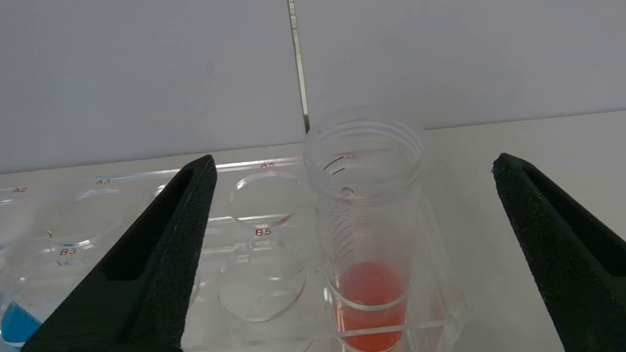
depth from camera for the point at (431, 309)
19.7 cm.
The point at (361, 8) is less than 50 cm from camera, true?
Yes.
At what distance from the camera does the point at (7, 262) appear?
16.1 cm.
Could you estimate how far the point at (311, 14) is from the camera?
22.7 cm.
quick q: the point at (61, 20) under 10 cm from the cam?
No.
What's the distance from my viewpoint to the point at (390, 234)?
21.4 cm.
